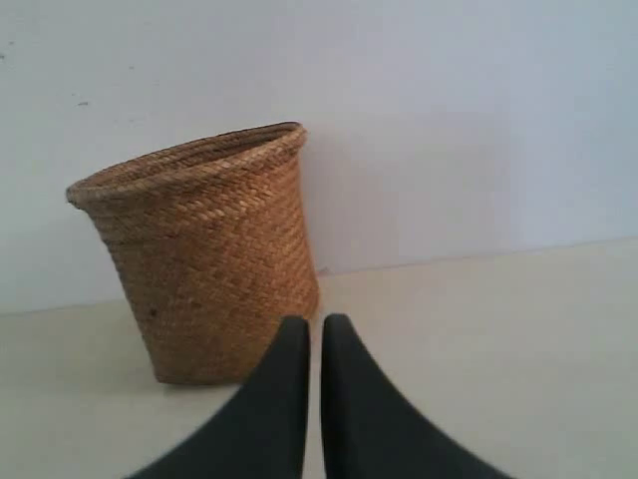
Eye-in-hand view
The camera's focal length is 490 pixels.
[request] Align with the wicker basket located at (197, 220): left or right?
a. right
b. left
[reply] b. left
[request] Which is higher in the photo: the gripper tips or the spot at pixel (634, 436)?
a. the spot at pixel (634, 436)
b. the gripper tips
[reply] b. the gripper tips
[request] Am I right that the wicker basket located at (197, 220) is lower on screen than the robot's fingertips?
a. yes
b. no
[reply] b. no
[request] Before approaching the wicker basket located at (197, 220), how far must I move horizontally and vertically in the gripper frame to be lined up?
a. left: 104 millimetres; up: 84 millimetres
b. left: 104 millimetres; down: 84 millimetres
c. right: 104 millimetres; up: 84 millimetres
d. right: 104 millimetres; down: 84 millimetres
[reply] b. left: 104 millimetres; down: 84 millimetres
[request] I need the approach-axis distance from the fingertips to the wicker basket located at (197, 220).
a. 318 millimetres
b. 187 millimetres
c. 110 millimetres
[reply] a. 318 millimetres
